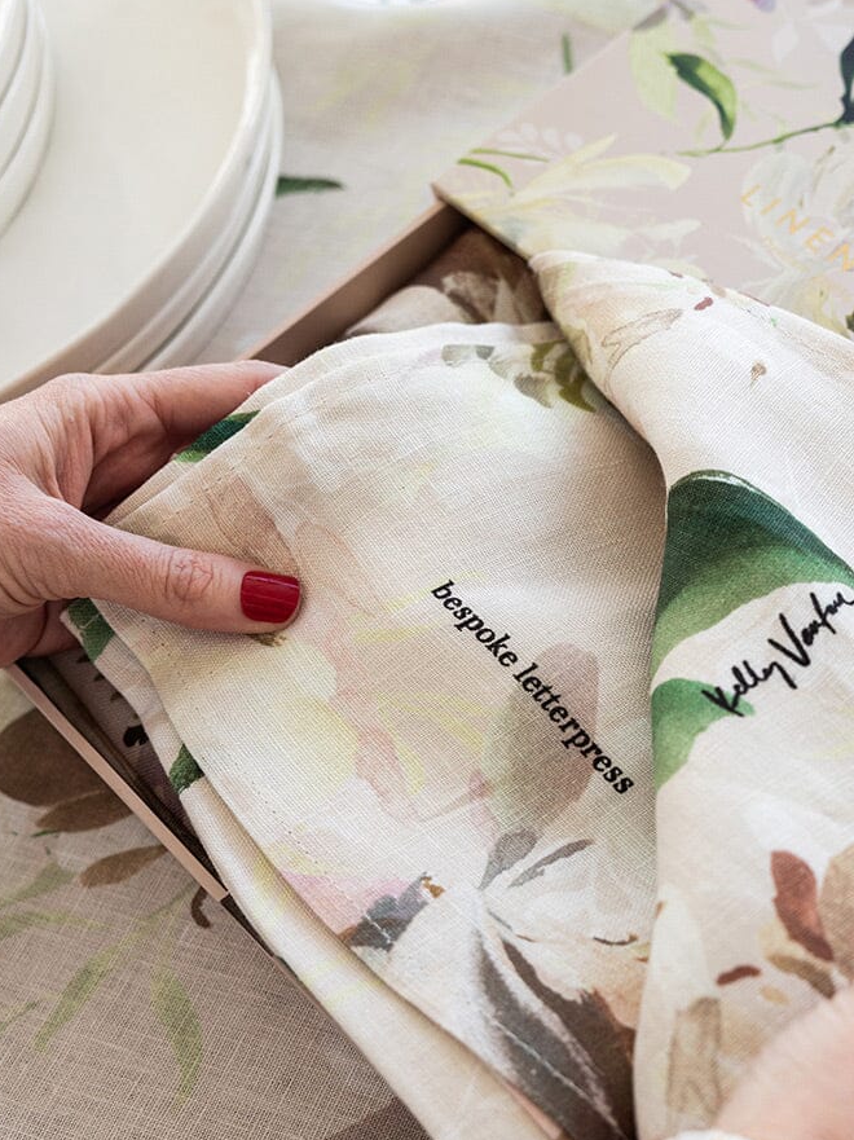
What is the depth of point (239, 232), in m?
0.620
